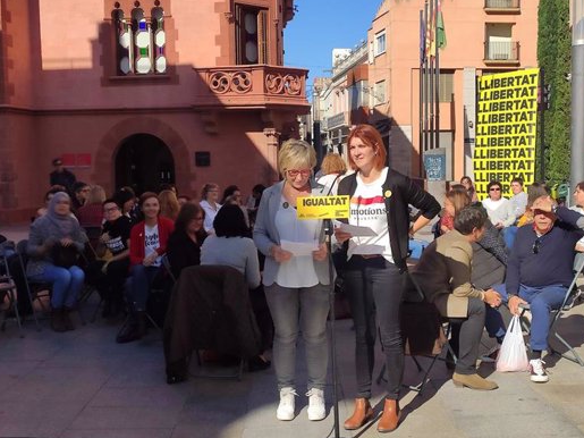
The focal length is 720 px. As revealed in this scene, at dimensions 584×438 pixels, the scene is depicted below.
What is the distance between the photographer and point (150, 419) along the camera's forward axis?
4.95 metres

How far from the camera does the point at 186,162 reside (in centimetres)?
1884

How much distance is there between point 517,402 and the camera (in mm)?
5066

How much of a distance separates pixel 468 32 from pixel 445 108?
4.42 metres

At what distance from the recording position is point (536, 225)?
5.89 meters

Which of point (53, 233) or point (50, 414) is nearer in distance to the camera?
point (50, 414)

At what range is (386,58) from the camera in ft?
138

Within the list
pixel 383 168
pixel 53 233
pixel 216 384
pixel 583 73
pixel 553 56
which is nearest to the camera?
pixel 383 168

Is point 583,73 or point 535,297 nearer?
point 535,297

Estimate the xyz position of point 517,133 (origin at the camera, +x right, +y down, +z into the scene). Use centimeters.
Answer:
(379, -144, 1198)

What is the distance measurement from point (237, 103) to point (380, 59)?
88.4ft

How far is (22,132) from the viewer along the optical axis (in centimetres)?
1863

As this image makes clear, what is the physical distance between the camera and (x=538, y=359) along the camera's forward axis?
219 inches

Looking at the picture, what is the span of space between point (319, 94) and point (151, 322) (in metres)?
70.8

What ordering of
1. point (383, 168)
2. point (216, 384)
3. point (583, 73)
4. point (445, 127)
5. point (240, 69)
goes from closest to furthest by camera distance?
1. point (383, 168)
2. point (216, 384)
3. point (583, 73)
4. point (240, 69)
5. point (445, 127)

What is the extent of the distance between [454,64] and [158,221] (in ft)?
115

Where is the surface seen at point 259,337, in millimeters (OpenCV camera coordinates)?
(-257, 930, 5687)

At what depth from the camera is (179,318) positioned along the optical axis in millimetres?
5611

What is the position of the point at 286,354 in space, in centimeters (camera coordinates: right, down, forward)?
(-4, 90, 482)

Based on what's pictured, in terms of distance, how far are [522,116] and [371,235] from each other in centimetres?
840

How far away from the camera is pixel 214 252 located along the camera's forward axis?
5739mm

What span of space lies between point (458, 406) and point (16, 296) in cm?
525

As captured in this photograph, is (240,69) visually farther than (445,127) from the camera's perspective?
No
